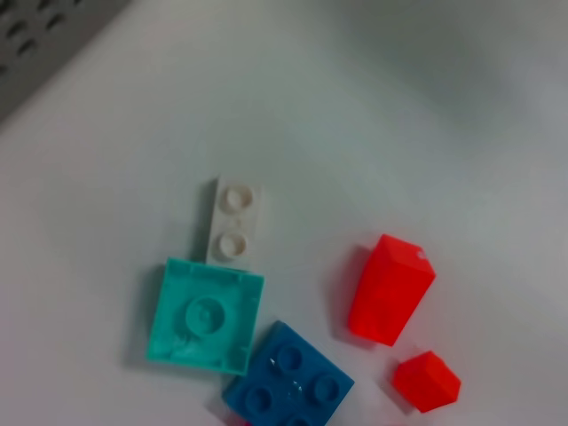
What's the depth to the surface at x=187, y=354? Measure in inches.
6.8 inches

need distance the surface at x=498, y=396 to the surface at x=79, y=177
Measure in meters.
0.167 meters

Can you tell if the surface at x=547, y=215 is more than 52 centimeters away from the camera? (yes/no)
no

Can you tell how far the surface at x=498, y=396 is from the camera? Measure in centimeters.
20.0 centimeters

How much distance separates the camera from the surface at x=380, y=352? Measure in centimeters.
19.3 centimeters

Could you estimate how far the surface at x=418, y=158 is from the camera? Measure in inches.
8.0 inches

